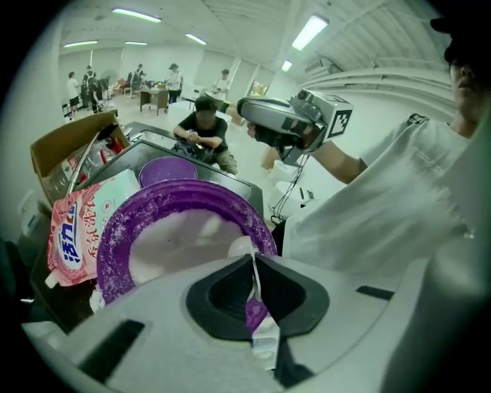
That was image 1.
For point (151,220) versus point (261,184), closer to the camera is point (151,220).
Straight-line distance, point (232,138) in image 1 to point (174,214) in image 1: 362.2 cm.
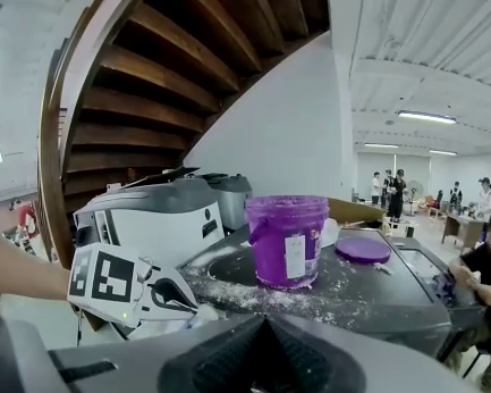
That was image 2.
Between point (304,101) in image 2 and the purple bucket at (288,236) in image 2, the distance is 159.9 cm.
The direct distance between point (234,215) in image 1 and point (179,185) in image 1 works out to 8.3 cm.
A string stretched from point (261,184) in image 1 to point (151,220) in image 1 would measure 230.9 cm.
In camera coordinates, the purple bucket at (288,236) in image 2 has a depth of 27.1 cm.
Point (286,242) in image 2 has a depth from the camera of 27.4 cm.
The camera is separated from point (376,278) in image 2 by 27.5 cm.
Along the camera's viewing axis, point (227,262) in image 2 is 42.9 cm out.
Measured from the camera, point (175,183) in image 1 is 12.1 cm away.
